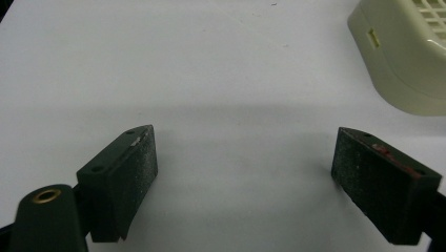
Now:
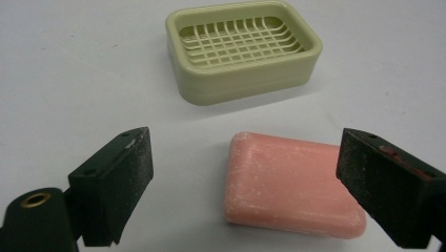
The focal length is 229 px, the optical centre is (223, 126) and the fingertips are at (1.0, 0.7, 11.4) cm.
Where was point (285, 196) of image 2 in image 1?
out of view
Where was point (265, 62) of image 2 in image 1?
out of view
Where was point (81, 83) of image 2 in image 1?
[234, 48]
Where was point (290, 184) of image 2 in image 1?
out of view
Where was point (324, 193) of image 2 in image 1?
out of view
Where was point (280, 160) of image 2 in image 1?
out of view
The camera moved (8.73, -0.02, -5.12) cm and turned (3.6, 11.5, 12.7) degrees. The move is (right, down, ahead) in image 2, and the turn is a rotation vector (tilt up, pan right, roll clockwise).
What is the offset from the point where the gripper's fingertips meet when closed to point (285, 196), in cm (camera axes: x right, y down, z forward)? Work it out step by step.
Same point in image 1: out of view, so can't triangulate
Depth by eye ≈ 12.1 cm
Right of the camera = (x - centre x) × depth / focal length = (285 - 223) × 12.1 / 229 = 3.3 cm
Down from the camera = (y - centre y) × depth / focal length = (196 - 126) × 12.1 / 229 = 3.7 cm
Offset = (right, down, depth) - fingertips = (3.3, 3.7, 12.1) - (1.0, 0.7, 11.4) = (2.3, 3.0, 0.7) cm
Between the fingers? no
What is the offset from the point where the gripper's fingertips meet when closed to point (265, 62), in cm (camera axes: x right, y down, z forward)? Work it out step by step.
Same point in image 1: out of view, so can't triangulate
Depth by eye ≈ 17.1 cm
Right of the camera = (x - centre x) × depth / focal length = (265 - 223) × 17.1 / 229 = 3.1 cm
Down from the camera = (y - centre y) × depth / focal length = (62 - 126) × 17.1 / 229 = -4.8 cm
Offset = (right, down, depth) - fingertips = (3.1, -4.8, 17.1) - (1.0, 0.7, 11.4) = (2.1, -5.5, 5.7) cm
Between the fingers? no
